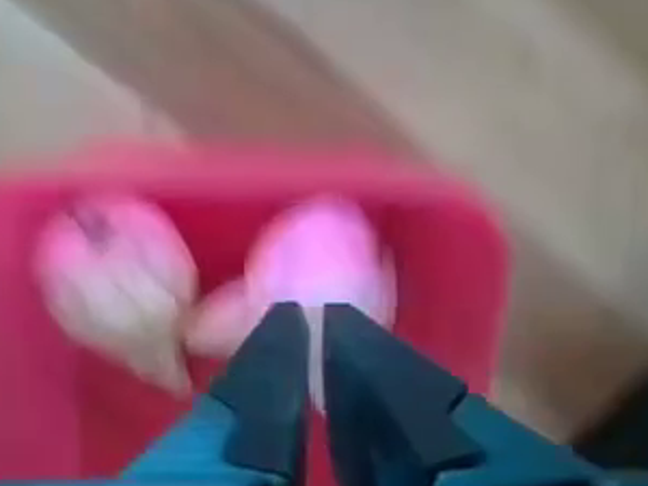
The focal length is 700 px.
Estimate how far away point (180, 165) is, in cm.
21.4
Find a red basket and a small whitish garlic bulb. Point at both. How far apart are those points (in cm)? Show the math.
Red basket: pixel (63, 417), depth ≈ 23.5 cm
Small whitish garlic bulb: pixel (111, 258), depth ≈ 19.5 cm
Offset across the image ≈ 6.1 cm
Depth offset = 23.5 - 19.5 = 4.0 cm
Straight-line distance = sqrt(offset across the image^2 + depth offset^2) = sqrt(6.1^2 + 4.0^2) = 7.3 cm
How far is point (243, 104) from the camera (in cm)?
20.9
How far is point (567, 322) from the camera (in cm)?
23.1
